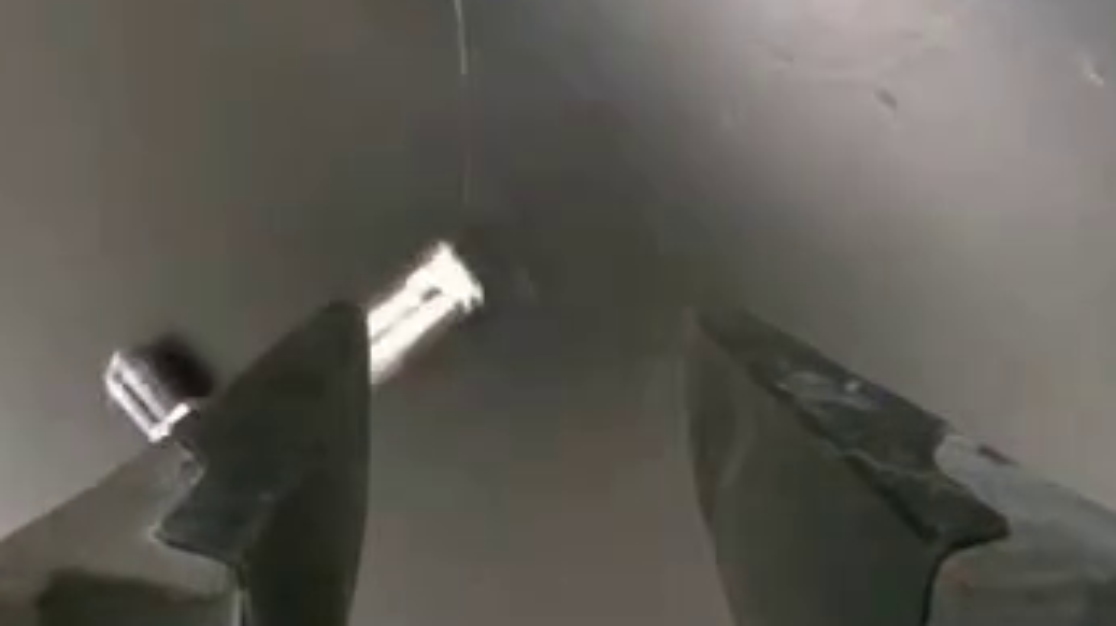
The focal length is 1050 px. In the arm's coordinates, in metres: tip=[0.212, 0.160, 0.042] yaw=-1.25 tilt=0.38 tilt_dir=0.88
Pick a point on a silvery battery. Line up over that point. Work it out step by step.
Silvery battery: at (414, 308)
Where the gripper would land: (558, 285)
Error right in the image ≈ -0.021 m
Error up in the image ≈ -0.004 m
Image right, in the arm's axes = (cos(yaw), sin(yaw)) = (cos(-1.25), sin(-1.25)) = (0.315, -0.949)
Image up, in the arm's axes = (-sin(yaw), cos(yaw)) = (0.949, 0.315)
Move = error right × image right + error up × image up = -0.021 × (0.315, -0.949) + (-0.004) × (0.949, 0.315) = (-0.010, 0.019) m
Goal = tip + move = (0.212, 0.160) + (-0.010, 0.019) = (0.202, 0.179) m
Distance to move = √((-0.010)² + 0.019²) = 0.021 m
Lined up before moving (within 0.02 m)? 0.021 ≥ 0.02, so no
